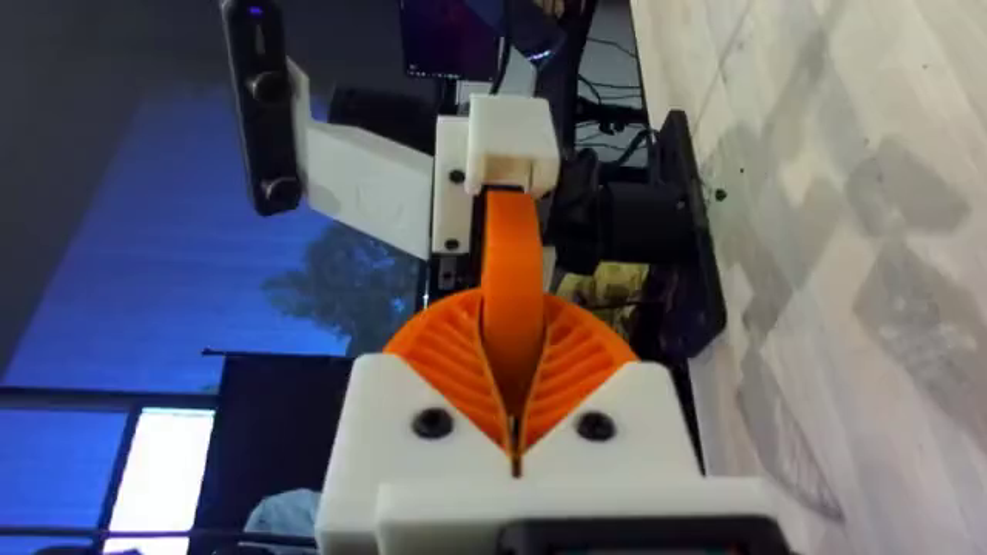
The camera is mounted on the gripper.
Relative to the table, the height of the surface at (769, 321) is 0.0 cm.
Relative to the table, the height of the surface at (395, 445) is 19.2 cm.
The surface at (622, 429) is 15.1 cm above the table.
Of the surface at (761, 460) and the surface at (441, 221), the surface at (441, 221) is higher.
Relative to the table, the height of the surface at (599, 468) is 15.7 cm.
